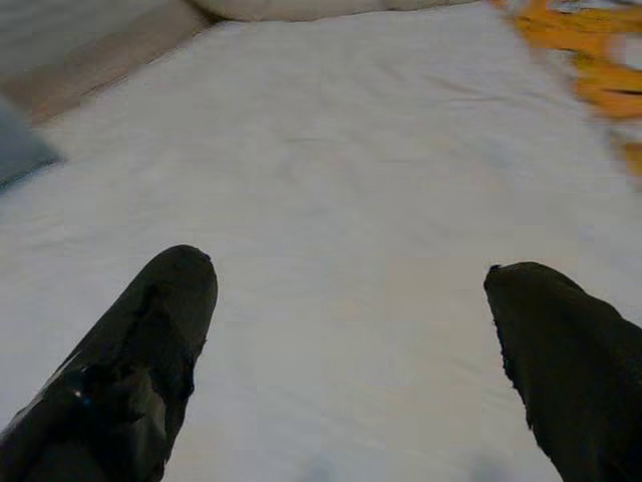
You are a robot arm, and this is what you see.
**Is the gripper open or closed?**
Open

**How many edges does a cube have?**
A cube has 12 edges.

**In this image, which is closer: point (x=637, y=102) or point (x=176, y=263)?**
Point (x=176, y=263)

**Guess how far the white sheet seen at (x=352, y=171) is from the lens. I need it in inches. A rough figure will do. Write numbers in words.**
Seventeen inches

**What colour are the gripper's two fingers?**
Black

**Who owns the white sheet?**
I can't tell from the photo who owns it.

